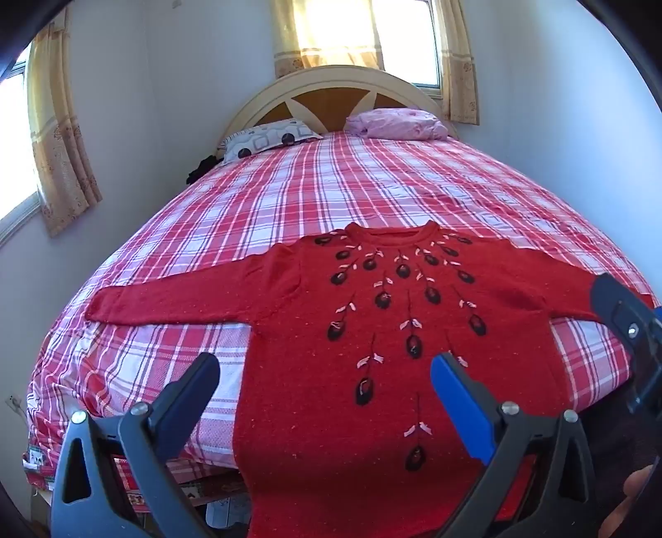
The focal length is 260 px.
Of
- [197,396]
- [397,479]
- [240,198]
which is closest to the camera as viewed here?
[197,396]

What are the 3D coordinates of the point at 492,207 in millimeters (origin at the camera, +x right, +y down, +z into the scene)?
(420, -187, 507)

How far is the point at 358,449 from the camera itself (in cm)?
18.5

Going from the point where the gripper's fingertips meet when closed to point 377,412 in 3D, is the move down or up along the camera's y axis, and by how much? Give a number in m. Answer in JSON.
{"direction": "down", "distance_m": 0.085}

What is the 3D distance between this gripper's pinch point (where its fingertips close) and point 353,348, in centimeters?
14.1

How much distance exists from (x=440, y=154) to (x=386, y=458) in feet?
3.762

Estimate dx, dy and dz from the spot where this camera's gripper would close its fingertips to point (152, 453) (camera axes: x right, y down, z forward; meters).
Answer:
(-0.045, 0.011, -0.086)

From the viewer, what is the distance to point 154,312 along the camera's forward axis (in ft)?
1.126

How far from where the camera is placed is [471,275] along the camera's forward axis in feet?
1.017

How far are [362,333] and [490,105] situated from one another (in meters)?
2.258

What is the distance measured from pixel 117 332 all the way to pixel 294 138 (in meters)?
1.385

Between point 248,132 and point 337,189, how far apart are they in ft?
3.527

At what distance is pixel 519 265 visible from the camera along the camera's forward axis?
30.7cm

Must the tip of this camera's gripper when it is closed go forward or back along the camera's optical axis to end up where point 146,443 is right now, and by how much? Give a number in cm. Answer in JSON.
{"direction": "back", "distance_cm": 8.3}

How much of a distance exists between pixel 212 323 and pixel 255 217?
1.075 feet

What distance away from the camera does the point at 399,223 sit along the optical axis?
47.6 centimetres

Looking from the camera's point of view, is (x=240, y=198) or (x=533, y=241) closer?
(x=533, y=241)

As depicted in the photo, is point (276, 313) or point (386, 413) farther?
point (276, 313)

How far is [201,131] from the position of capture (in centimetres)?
162.6

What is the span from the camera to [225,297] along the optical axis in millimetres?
352

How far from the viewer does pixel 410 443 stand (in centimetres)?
18.2

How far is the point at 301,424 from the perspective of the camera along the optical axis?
20.7 cm

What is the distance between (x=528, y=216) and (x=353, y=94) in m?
1.565

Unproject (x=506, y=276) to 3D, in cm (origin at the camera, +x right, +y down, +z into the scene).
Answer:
(25.8, -0.8, 29.0)

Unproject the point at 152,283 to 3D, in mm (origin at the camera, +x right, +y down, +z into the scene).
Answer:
(-334, 2, 412)

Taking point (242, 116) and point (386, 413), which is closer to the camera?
point (386, 413)

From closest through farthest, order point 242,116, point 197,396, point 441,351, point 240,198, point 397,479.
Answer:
1. point 197,396
2. point 397,479
3. point 441,351
4. point 240,198
5. point 242,116
